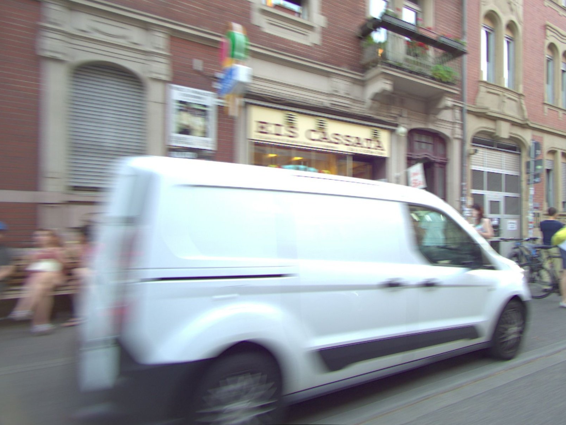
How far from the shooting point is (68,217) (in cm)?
539

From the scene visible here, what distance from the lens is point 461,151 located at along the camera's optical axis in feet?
30.6

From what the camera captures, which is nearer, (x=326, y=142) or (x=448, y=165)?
(x=326, y=142)

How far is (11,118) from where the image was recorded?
509 cm

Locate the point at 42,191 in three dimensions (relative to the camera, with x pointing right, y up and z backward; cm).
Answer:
(-339, 29, -518)

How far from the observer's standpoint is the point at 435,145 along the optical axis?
31.3 feet

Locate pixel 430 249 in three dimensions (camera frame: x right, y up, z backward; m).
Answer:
(1.33, -0.32, -3.03)

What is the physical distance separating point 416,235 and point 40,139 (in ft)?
17.3

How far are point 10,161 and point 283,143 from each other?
13.9 feet

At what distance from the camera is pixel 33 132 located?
5.16 m

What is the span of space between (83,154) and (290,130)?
11.8 feet

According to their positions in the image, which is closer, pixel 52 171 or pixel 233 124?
pixel 52 171

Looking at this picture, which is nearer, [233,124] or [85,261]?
[85,261]

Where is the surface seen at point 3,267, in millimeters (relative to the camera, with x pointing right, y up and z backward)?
(-3590, -679, -4744)

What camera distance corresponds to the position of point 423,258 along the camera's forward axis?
9.33 ft

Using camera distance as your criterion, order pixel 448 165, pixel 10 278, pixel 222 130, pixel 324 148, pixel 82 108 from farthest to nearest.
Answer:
pixel 448 165 → pixel 324 148 → pixel 222 130 → pixel 82 108 → pixel 10 278

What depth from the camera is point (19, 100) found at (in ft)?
16.9

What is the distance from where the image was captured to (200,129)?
245 inches

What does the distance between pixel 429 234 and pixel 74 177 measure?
517 centimetres

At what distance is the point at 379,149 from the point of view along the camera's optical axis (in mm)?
8067

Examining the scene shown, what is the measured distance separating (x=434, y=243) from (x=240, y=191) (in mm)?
1738

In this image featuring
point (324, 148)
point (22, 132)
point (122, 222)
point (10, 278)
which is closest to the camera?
point (122, 222)

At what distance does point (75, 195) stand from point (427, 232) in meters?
4.97
